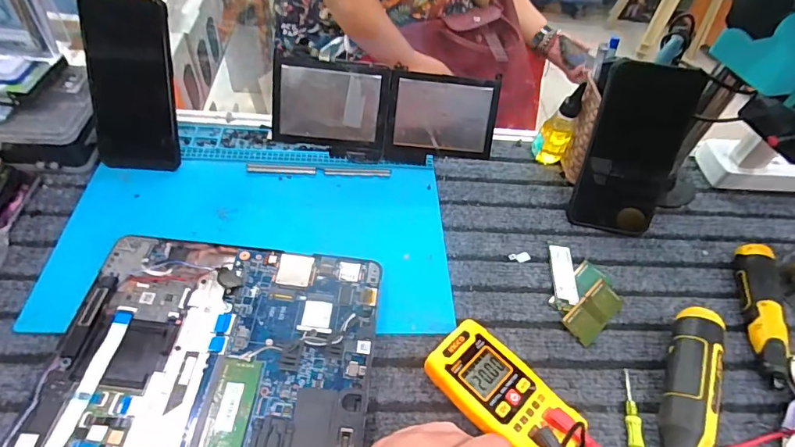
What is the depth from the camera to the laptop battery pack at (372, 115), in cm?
48.3
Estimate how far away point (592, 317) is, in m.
0.406
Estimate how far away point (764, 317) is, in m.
0.402
